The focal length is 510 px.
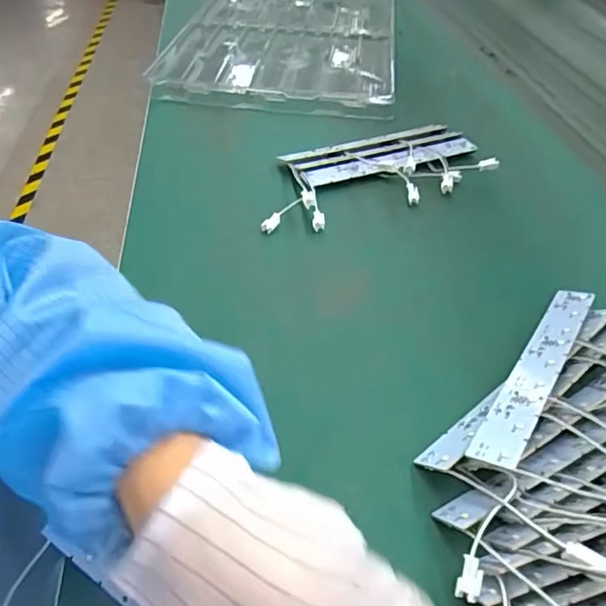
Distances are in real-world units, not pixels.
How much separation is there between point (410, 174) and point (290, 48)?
1.188 ft

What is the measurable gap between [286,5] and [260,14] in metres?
0.114

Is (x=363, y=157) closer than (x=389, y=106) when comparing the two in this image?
Yes

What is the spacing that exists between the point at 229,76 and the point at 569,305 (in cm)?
49.5

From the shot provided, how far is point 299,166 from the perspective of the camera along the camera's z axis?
1.684ft

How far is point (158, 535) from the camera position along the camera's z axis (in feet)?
0.593

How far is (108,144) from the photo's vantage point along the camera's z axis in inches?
74.95

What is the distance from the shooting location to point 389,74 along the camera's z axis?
691mm

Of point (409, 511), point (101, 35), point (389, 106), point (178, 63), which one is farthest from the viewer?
point (101, 35)

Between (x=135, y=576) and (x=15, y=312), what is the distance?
0.147 metres

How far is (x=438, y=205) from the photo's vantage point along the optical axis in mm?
499

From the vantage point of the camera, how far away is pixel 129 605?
0.793 feet

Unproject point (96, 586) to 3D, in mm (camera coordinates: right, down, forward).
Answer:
(-102, 139, 247)

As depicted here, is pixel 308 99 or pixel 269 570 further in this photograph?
pixel 308 99

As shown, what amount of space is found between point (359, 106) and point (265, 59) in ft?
0.629

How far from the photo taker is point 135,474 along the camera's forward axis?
199mm

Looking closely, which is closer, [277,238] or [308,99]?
[277,238]

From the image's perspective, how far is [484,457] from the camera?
0.912ft

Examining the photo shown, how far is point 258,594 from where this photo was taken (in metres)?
0.178

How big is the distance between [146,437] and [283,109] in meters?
0.498

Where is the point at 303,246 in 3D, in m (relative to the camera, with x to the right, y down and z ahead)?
(-0.001, -0.050, 0.451)

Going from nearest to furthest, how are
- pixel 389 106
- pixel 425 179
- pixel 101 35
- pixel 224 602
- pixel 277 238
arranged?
pixel 224 602, pixel 277 238, pixel 425 179, pixel 389 106, pixel 101 35

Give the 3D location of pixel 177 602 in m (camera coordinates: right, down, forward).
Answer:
(-0.045, 0.104, 0.179)
